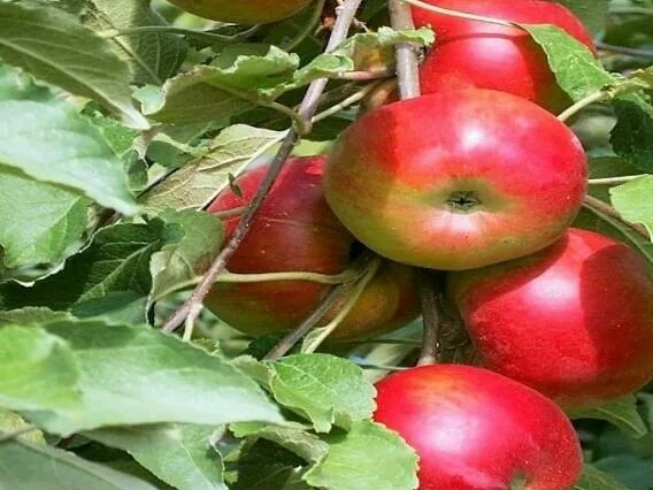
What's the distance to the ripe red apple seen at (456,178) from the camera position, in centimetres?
65.7
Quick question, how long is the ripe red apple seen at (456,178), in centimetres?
8.0
